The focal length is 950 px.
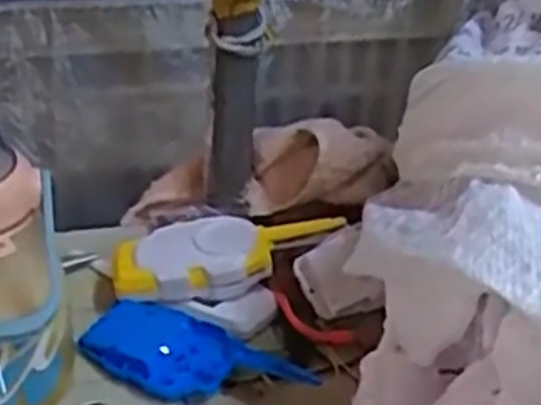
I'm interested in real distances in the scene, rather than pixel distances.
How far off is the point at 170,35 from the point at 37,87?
130 millimetres

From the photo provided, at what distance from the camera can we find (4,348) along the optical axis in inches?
20.13

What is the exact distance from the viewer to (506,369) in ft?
1.441

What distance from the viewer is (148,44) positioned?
0.843m

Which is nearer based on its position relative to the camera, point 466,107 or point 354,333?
point 466,107

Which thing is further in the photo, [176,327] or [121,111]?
[121,111]

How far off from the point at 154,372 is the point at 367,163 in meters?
0.225

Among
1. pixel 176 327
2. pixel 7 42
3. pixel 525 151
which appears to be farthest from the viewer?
pixel 7 42

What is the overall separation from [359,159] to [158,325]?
19.0 centimetres

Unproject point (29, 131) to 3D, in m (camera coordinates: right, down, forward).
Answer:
(-0.206, -0.061, 0.801)

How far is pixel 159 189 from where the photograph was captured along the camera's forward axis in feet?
2.465

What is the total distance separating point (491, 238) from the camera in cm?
39.6

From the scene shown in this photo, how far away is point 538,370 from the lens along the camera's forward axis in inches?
16.94

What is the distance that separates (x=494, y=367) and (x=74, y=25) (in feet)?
1.727

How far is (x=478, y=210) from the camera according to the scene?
1.378 feet

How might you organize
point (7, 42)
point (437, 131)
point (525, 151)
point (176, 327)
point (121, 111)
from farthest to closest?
1. point (121, 111)
2. point (7, 42)
3. point (176, 327)
4. point (437, 131)
5. point (525, 151)

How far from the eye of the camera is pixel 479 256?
38.8 centimetres

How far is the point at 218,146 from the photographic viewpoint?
739 mm

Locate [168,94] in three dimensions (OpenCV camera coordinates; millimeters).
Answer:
(-95, -101, 882)

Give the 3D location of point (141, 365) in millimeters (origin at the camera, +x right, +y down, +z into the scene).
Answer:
(-81, 103, 591)

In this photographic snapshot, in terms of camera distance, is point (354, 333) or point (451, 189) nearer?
point (451, 189)

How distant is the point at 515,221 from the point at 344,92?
538mm

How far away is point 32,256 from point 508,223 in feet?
0.871
